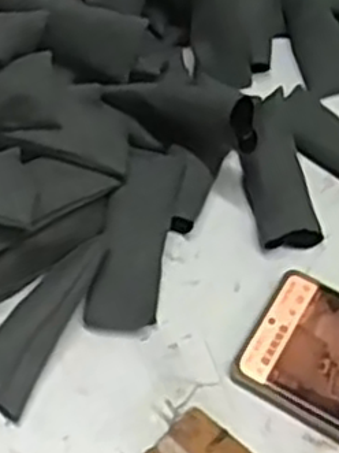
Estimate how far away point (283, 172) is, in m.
0.531
